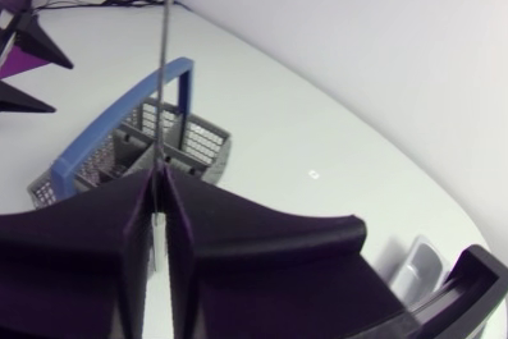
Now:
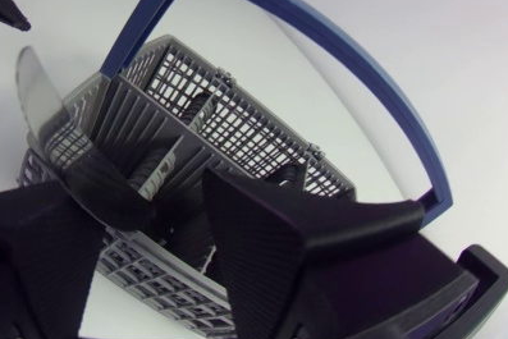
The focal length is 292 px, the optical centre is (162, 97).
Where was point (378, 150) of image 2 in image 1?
[375, 123]
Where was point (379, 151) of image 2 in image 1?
[376, 124]
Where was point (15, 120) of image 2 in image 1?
hidden
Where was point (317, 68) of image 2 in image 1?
[298, 69]
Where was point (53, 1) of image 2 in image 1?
[55, 103]
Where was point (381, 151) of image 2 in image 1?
[379, 123]
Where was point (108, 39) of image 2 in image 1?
hidden
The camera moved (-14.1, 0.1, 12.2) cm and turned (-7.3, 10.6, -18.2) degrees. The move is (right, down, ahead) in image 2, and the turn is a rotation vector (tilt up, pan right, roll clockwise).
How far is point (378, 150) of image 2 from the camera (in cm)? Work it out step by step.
Match in image 1: (375, 123)
Lens distortion: too large to triangulate
Estimated depth: about 55.0 cm
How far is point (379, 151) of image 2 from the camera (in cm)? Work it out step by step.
Match in image 1: (376, 124)
Lens distortion: too large to triangulate
Estimated depth: about 54.8 cm
